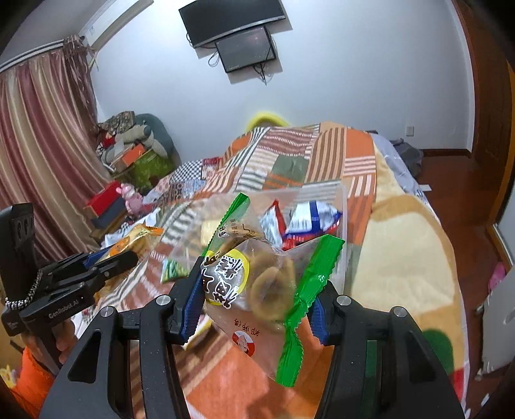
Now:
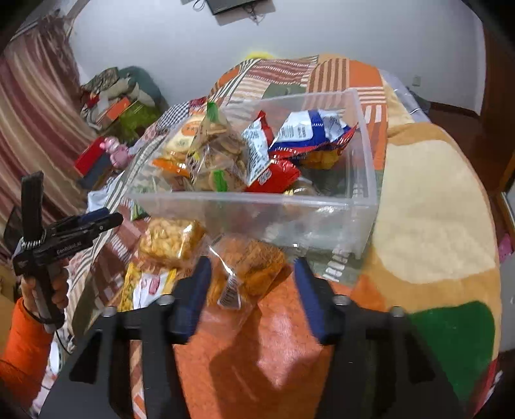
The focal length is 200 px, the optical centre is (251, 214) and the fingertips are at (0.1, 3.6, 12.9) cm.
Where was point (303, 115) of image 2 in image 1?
[306, 208]
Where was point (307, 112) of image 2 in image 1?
[309, 204]
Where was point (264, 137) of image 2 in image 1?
[278, 224]
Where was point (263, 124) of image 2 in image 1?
[277, 212]
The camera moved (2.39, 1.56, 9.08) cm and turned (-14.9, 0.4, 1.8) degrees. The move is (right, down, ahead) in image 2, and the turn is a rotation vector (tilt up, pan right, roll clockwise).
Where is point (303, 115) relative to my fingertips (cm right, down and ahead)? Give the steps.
In image 1: (306, 208)
Lens distortion: too large to triangulate
Estimated depth ≈ 16.7 cm
Right of the camera ≈ 4.8 cm
Down from the camera ≈ -9.3 cm
Offset = (right, down, depth) - fingertips = (4.8, -9.3, 16.7) - (0.1, 3.6, 12.9) = (4.7, -12.9, 3.8) cm
Between the fingers? no
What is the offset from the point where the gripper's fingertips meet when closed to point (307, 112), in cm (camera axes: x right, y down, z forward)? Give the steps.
In image 1: (309, 204)
Lens distortion: too large to triangulate
Estimated depth ≈ 17.4 cm
Right of the camera ≈ 5.6 cm
Down from the camera ≈ -10.2 cm
Offset = (right, down, depth) - fingertips = (5.6, -10.2, 17.4) - (0.1, 3.6, 12.9) = (5.5, -13.8, 4.5) cm
Between the fingers? no
